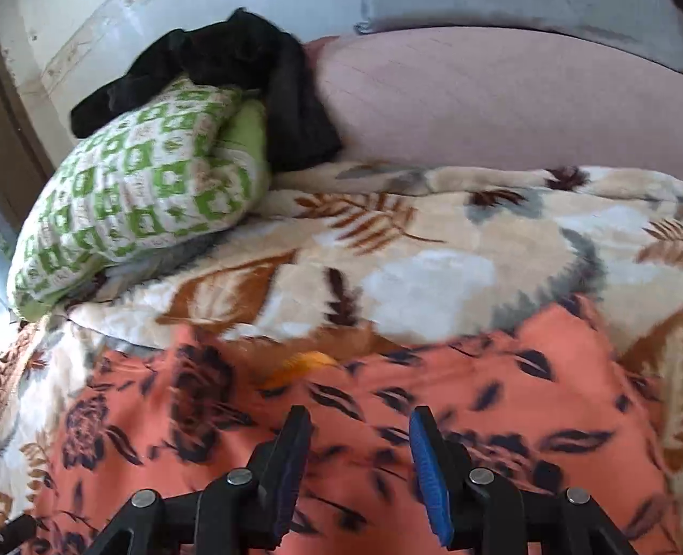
<question>What's the camera's distance to the spot at pixel (331, 256), in cm?</question>
<answer>Somewhere near 30.6 cm.</answer>
<question>From the camera, how far is the spot at pixel (214, 377), in cm?</question>
<answer>The camera is 20.8 cm from the spot at pixel (214, 377).</answer>
<question>From the camera, how far is the spot at pixel (148, 396), in cm?</question>
<answer>That's 21.0 cm.</answer>
<question>Let me know the depth of the spot at pixel (224, 145). In cm, please.</question>
<answer>That's 36.3 cm.</answer>
<question>Estimate the distance from the camera to the spot at pixel (271, 198). In cm, please.</question>
<answer>40.1 cm.</answer>
<question>What distance separates the spot at pixel (396, 213) from the camera, in cm?</question>
<answer>Roughly 33.8 cm.</answer>
<question>What depth would a depth sensor at the camera report for the spot at pixel (98, 242), in cm?</question>
<answer>Roughly 32.8 cm.</answer>
